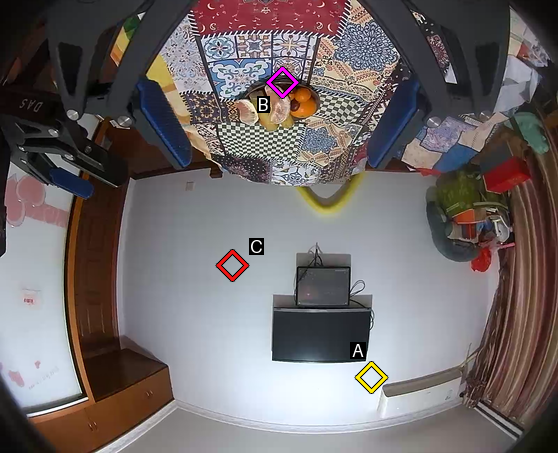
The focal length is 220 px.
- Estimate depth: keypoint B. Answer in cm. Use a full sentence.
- The distance between the camera and keypoint B comes out to 38 cm.
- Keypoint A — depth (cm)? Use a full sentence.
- From where the picture was taken, keypoint A is about 132 cm away.
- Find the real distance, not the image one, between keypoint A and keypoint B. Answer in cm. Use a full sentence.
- The distance from keypoint A to keypoint B is 197 cm.
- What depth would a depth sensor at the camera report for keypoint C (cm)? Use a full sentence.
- As far as I can tell, keypoint C is 169 cm from the camera.
